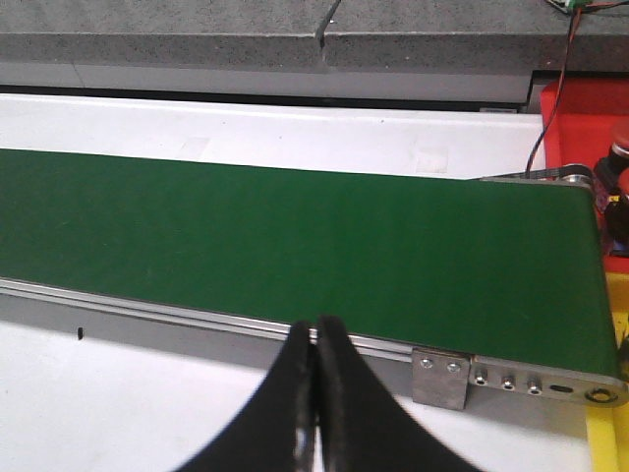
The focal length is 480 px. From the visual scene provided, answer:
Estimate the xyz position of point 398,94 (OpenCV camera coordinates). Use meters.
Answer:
(0.101, -0.151, 0.564)

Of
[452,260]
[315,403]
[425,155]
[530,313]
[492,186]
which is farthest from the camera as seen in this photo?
[425,155]

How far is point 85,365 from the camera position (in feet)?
1.29

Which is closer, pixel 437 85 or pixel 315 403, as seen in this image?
pixel 315 403

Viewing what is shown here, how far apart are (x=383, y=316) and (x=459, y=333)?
4.6 centimetres

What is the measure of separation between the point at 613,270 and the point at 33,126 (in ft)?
2.26

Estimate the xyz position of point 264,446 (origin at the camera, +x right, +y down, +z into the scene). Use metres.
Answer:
(-0.006, 0.030, 0.065)

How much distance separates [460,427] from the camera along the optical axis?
1.057ft

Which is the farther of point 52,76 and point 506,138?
point 52,76

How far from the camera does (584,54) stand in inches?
18.14

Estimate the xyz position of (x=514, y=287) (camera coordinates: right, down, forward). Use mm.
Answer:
(127, 39, 304)

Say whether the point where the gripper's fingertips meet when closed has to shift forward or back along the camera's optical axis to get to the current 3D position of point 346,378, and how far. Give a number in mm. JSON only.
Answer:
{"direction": "back", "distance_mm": 32}

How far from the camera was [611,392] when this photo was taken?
0.26 m

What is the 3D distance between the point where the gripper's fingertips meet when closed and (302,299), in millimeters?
206

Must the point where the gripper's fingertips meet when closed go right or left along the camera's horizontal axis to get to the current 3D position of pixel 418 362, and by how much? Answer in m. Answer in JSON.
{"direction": "right", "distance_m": 0.061}

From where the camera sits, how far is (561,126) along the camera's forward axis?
1.651ft

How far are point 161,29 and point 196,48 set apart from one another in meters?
0.05

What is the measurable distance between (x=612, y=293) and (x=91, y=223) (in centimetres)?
40.4

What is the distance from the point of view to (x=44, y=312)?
1.437ft

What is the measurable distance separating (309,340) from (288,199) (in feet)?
0.96

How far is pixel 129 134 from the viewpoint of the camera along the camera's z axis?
2.023 feet

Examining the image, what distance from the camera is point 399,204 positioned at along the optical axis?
0.37 meters

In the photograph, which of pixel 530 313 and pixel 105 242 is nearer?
pixel 530 313

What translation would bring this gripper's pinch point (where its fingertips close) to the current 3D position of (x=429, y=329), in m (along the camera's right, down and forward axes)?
(0.068, 0.031, 0.176)

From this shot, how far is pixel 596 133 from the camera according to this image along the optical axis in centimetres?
49.2

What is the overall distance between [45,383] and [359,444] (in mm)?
401

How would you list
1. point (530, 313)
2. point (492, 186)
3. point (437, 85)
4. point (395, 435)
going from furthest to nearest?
point (437, 85) > point (492, 186) > point (530, 313) > point (395, 435)
